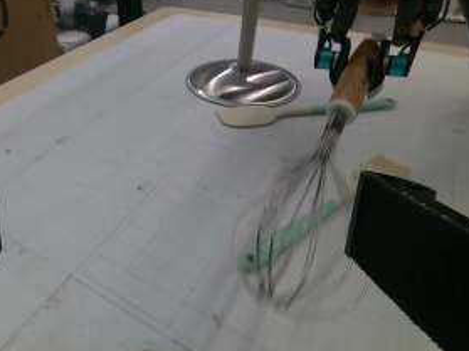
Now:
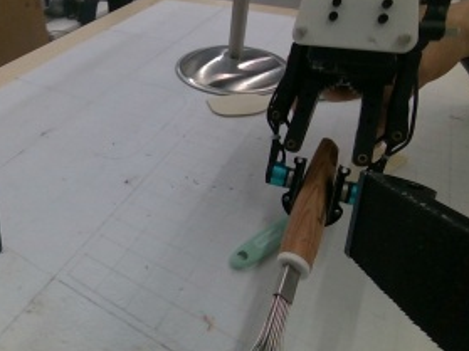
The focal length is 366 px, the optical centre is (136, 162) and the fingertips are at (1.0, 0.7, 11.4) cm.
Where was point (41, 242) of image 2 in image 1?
[58, 243]
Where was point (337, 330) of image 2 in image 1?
[340, 330]
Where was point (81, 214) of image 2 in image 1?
[96, 217]
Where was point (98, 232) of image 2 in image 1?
[112, 235]
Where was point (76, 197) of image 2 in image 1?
[91, 201]
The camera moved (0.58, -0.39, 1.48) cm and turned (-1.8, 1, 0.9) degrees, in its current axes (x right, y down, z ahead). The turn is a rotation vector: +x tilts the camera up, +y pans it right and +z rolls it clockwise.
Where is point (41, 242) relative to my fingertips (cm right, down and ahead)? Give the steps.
Same point in image 1: (58, 243)
Lens distortion: small
Corrected for the turn = (58, 243) rotated by (1.8, -1, -0.9) degrees = (53, 233)
Shift in x = 53 - 41 = 12 px
Pixels from centre = 53 - 136 = -83 px
Depth = (focal length × move right - pixels from centre × move ahead) / shift = (366 × 0.58 - (-83) × 1.48) / 12 = (212.28 - (-122.84)) / 12 = 335.12 / 12 = 27.9 cm
Right of the camera = (x - centre x) × depth / focal length = (41 - 136) × 27.9 / 366 = -7.2 cm
Down from the camera = (y - centre y) × depth / focal length = (242 - 162) × 27.9 / 366 = 6.1 cm
Offset = (right, down, depth) - fingertips = (-7.2, 6.1, 27.9) - (1.0, 0.7, 11.4) = (-8.2, 5.4, 16.5) cm
Would the fingertips close on that exact spot? no
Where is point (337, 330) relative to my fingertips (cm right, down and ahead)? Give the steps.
Same point in image 1: (340, 330)
Lens distortion: small
Corrected for the turn = (340, 330) rotated by (1.8, -1, -0.9) degrees = (331, 312)
Shift in y = 312 - 330 = -18 px
Pixels from centre = 312 - 162 = 150 px
Depth = (focal length × move down - pixels from centre × move ahead) / shift = (366 × (-0.39) - 150 × 1.48) / (-18) = (-142.74 - 222) / (-18) = -364.74 / (-18) = 20.3 cm
Right of the camera = (x - centre x) × depth / focal length = (337 - 136) × 20.3 / 366 = 11.1 cm
Down from the camera = (y - centre y) × depth / focal length = (330 - 162) × 20.3 / 366 = 9.3 cm
Offset = (right, down, depth) - fingertips = (11.1, 9.3, 20.3) - (1.0, 0.7, 11.4) = (10.1, 8.6, 8.9) cm
Would the fingertips close on that exact spot? no
